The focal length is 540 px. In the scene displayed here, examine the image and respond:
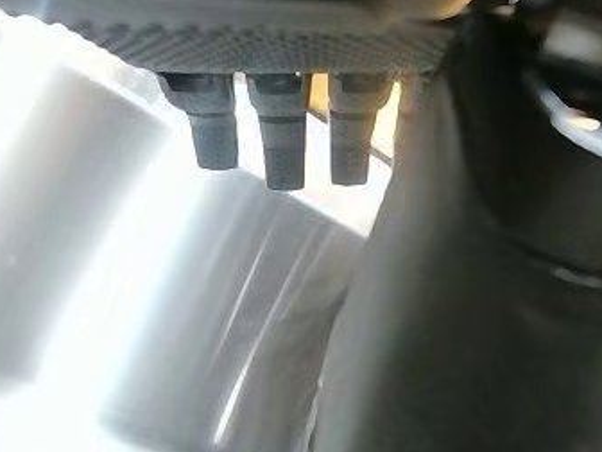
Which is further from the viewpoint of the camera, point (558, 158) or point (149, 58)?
point (149, 58)

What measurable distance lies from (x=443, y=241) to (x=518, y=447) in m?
0.03

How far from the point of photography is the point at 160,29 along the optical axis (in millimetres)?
67

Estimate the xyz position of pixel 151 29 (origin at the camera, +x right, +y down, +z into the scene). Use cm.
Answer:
(-1.8, -2.4, 6.7)

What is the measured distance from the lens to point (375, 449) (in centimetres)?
7.2

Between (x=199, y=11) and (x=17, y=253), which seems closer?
(x=199, y=11)

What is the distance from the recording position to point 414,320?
64 millimetres

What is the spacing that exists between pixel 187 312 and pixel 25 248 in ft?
0.31

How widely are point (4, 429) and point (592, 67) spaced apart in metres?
0.38

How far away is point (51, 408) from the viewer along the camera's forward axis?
35.3 cm

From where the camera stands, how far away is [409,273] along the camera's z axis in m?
0.06

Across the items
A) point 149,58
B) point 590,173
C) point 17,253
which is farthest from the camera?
point 17,253

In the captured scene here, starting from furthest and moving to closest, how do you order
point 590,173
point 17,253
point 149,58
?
point 17,253, point 149,58, point 590,173

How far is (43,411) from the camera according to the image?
0.35 m

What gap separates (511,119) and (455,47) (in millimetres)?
11

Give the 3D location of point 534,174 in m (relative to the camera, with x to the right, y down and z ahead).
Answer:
(0.022, -0.005, 0.050)

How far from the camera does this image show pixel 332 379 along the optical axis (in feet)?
0.27

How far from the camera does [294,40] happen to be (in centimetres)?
6.8

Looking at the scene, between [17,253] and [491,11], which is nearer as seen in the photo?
[491,11]

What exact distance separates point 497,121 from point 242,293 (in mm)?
299

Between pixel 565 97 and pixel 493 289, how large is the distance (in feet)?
0.07

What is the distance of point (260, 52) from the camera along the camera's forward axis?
7.4 centimetres

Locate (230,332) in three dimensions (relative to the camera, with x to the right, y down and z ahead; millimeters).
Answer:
(-44, 68, 351)
